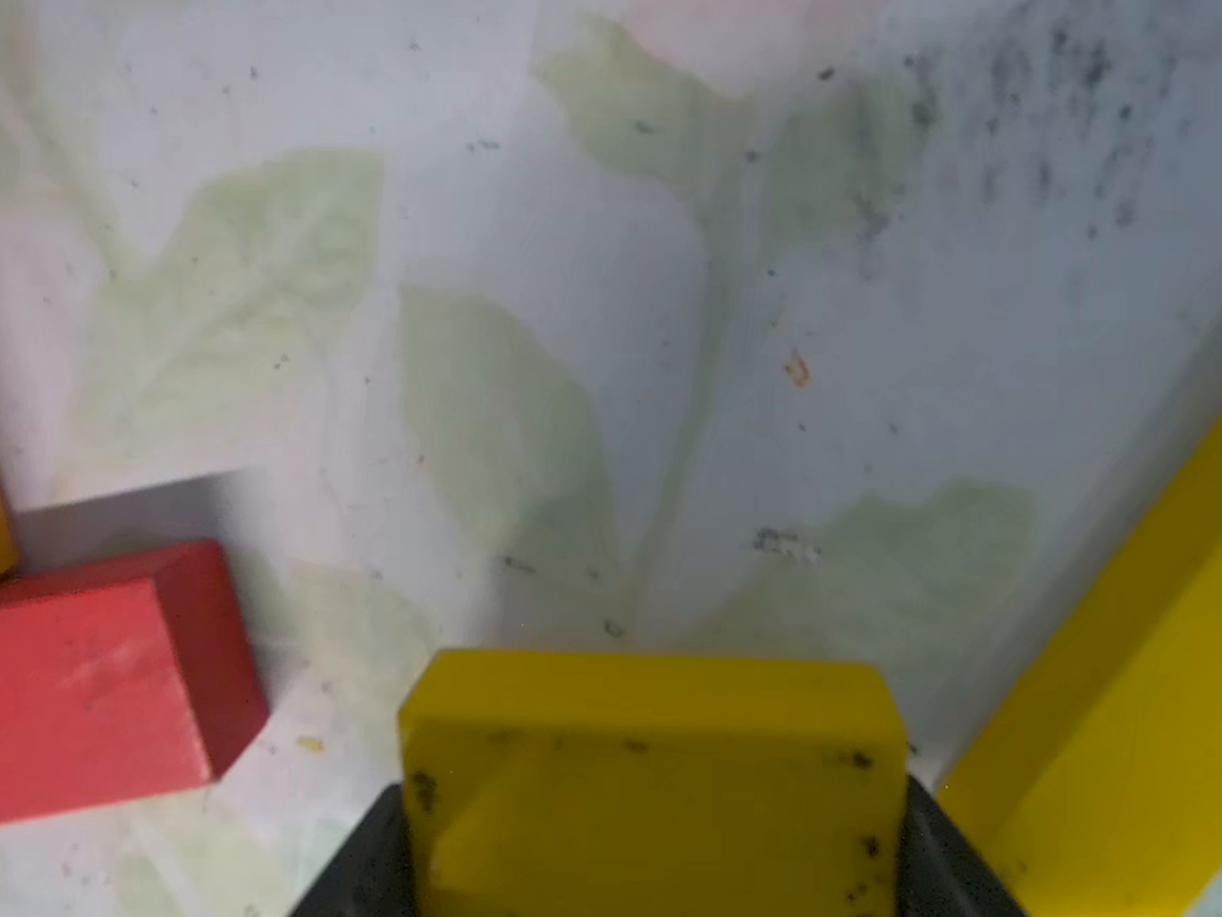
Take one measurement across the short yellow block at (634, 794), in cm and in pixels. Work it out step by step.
Real size ≈ 5.8 cm
Opposite edges: (405, 780), (902, 812)
Size in the image = √((902 - 405)² + (812 - 780)²) = 498 px
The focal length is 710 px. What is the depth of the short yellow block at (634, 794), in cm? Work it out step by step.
Depth = focal length × real size / size in the image = 710 × 5.8 / 498 = 8.3 cm
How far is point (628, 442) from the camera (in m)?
0.102
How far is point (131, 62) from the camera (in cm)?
9.6
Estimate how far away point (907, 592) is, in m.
0.106
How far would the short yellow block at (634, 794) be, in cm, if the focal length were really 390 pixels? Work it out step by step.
Depth = focal length × real size / size in the image = 390 × 5.8 / 498 = 4.5 cm
